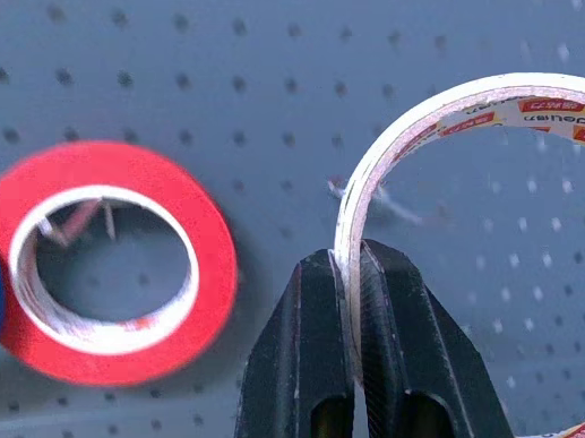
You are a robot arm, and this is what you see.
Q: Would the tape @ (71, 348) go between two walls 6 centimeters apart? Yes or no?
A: No
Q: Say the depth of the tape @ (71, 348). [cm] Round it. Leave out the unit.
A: 20
